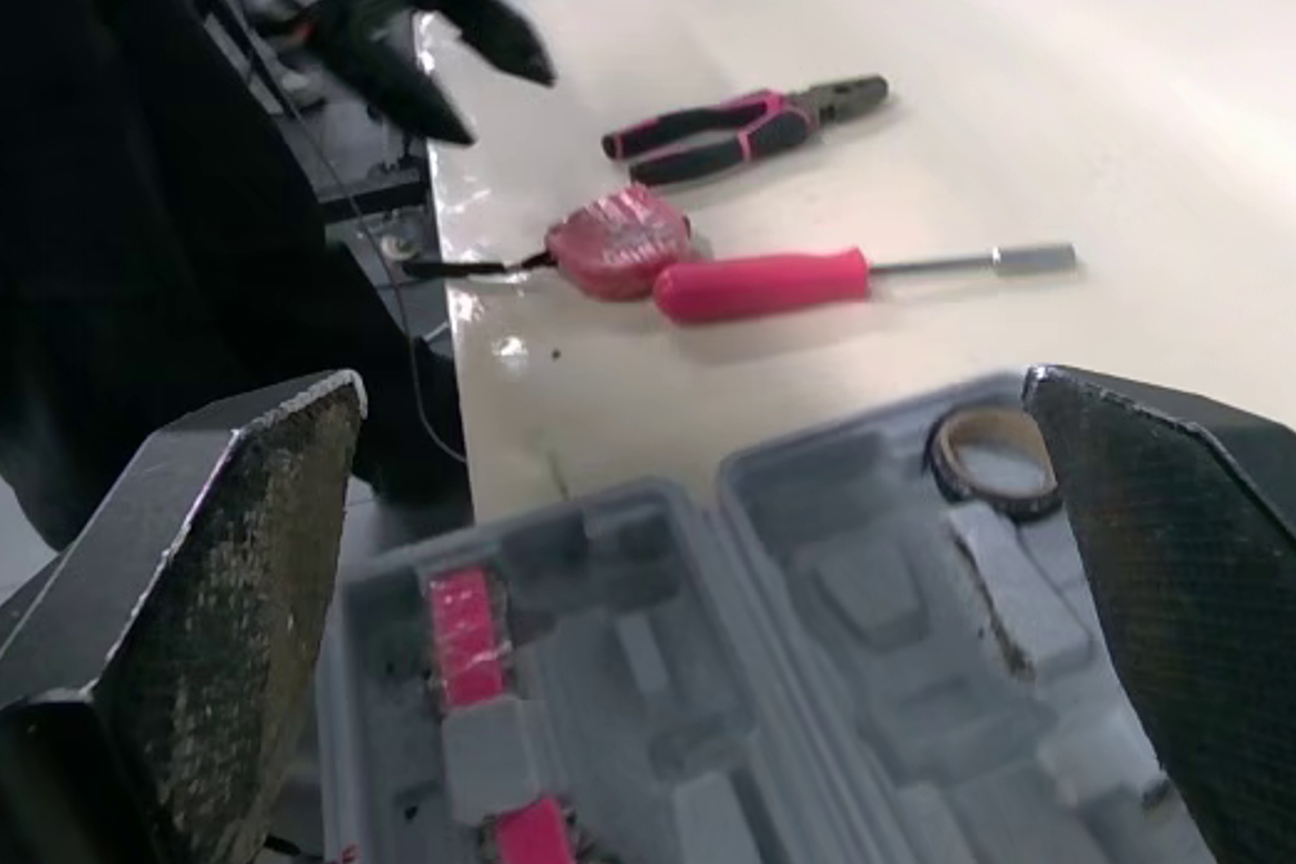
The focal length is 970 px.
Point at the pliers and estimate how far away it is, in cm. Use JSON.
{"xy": [758, 125], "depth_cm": 48.6}
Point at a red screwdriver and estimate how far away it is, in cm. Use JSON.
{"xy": [696, 291], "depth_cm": 39.3}
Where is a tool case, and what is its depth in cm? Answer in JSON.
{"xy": [813, 703], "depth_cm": 25.2}
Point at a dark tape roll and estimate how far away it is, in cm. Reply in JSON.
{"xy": [994, 428], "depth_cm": 31.8}
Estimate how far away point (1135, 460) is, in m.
0.082
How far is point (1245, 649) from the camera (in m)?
0.067
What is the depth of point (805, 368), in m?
0.370
